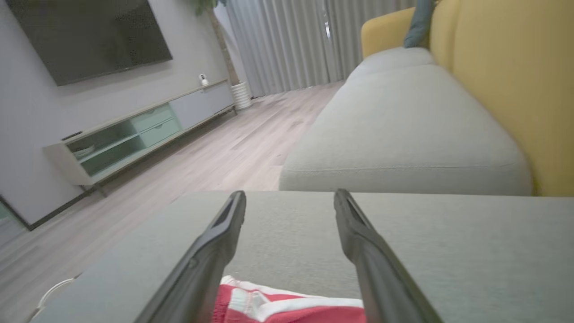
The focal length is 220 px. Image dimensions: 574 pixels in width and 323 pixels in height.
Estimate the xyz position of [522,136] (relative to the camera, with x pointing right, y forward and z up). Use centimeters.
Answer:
(51.4, 46.0, 9.5)

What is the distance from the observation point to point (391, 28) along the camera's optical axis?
210.8 cm

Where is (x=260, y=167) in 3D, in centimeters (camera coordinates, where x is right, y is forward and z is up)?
(-17.6, 145.8, 7.9)

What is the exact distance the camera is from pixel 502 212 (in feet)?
0.863

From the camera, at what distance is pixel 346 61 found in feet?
10.775

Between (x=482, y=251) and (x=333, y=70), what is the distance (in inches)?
144.96

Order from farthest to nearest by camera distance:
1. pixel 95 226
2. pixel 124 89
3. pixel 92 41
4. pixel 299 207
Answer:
pixel 124 89, pixel 92 41, pixel 95 226, pixel 299 207

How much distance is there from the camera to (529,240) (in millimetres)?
218

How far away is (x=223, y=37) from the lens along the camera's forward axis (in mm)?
3135

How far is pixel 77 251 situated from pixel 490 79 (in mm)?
1969

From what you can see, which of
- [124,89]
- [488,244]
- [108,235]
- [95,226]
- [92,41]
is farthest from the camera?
[124,89]

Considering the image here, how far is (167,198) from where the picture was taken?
4.690 feet

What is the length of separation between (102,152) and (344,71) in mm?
3213

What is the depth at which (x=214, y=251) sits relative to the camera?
0.075m

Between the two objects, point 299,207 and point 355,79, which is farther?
point 355,79

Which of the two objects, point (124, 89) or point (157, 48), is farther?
point (157, 48)

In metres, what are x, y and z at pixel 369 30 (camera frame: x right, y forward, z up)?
(0.848, 2.246, 1.541)

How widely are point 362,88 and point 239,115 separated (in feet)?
7.757

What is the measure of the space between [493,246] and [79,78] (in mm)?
2626

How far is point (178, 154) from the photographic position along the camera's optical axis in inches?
89.39

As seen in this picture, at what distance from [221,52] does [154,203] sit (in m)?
2.856

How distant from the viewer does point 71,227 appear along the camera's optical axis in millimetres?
1442

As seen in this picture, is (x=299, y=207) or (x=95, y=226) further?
(x=95, y=226)
